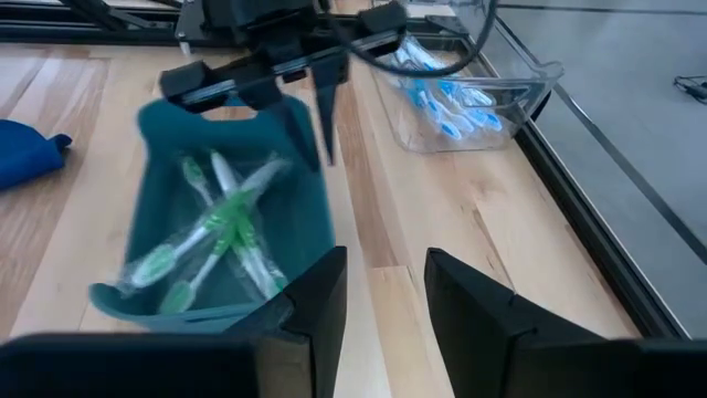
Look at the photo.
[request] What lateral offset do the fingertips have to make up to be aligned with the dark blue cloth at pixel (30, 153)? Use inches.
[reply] 11.9 inches to the left
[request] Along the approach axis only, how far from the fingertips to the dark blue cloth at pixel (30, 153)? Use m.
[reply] 0.218 meters
